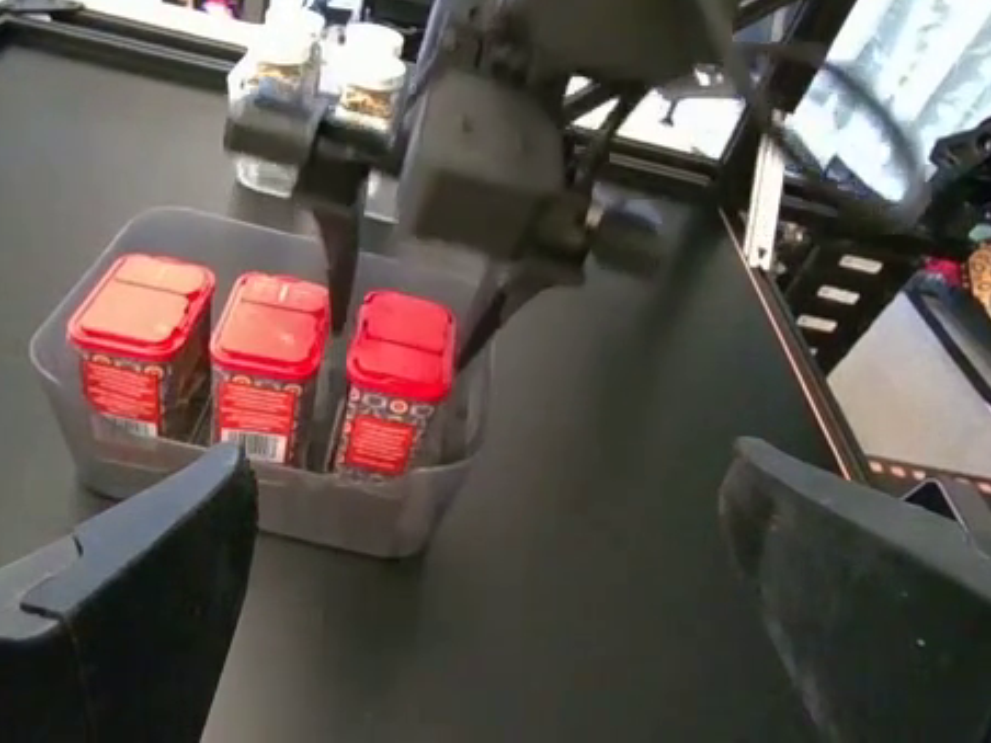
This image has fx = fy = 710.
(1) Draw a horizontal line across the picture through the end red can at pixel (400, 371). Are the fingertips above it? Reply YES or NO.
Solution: NO.
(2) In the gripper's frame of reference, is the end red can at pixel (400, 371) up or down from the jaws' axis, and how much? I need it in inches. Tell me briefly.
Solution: Move the gripper 2.4 in down.
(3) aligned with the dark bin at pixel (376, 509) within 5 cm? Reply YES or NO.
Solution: NO.
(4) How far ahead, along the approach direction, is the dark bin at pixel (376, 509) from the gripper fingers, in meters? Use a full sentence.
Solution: The forward distance from the fingertips along the gripper's axis to the dark bin at pixel (376, 509) is 0.178 m.
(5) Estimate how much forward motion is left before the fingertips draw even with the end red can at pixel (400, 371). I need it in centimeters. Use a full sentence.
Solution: Along the tool axis, the end red can at pixel (400, 371) sits beyond the tool tip by 20.3 cm.
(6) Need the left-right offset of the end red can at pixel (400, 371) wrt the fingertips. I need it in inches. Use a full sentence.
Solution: The lateral shift required before the jaws line up with the end red can at pixel (400, 371) is 0.8 in to the left.
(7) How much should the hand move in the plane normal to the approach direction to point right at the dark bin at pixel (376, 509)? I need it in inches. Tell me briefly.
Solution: It's 1.3 in to the left and 4.6 in down.
